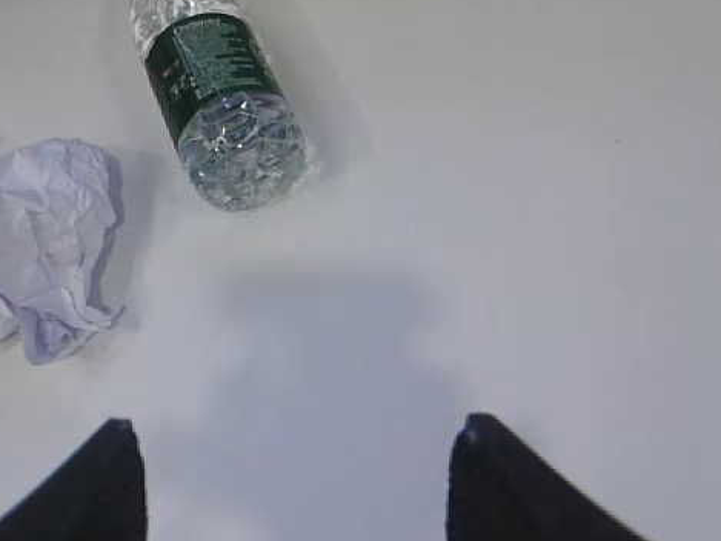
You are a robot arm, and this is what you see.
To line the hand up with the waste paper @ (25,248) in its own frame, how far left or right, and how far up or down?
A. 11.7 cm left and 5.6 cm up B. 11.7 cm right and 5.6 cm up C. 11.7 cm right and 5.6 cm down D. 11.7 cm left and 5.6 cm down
D
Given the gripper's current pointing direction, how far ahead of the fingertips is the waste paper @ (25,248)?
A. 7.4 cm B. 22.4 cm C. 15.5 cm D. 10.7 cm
B
